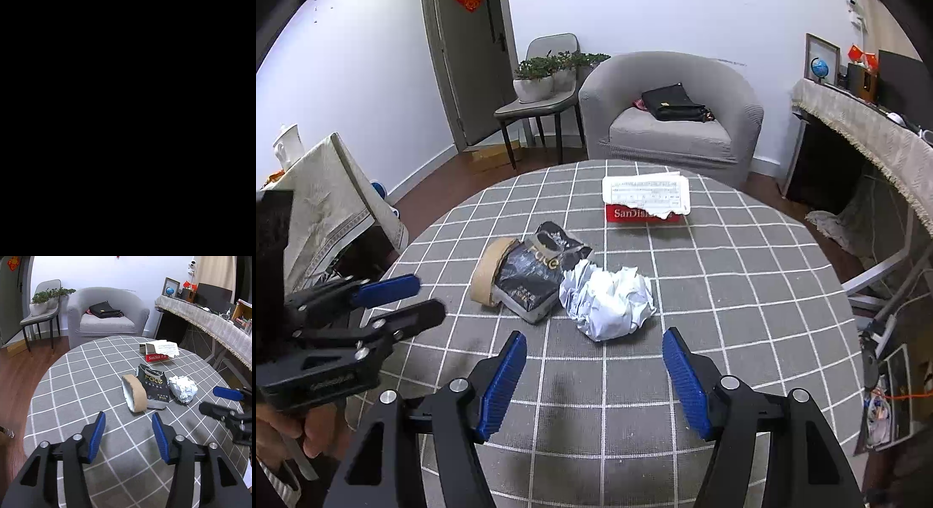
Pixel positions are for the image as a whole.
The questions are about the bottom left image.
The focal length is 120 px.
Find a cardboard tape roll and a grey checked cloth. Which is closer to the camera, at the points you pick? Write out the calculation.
Cardboard tape roll: pixel (134, 393), depth ≈ 15.4 cm
Grey checked cloth: pixel (75, 380), depth ≈ 19.3 cm
Comparison: 15.4 < 19.3
Closer: cardboard tape roll
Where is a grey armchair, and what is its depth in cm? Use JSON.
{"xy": [106, 318], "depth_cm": 97.5}
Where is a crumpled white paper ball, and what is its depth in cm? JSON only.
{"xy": [183, 389], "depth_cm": 18.2}
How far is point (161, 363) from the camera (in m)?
0.277
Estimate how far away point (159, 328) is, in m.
1.371
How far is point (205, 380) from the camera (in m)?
0.268
